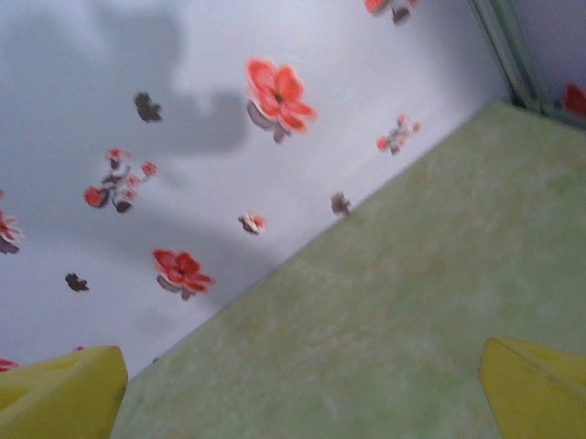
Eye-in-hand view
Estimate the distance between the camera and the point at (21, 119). It's about 18.3 inches away.
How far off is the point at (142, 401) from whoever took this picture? I'd estimate 25.5 inches.
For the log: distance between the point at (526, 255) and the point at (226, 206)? That's roughly 16.0 inches.
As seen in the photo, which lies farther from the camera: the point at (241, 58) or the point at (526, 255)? The point at (241, 58) is further away.
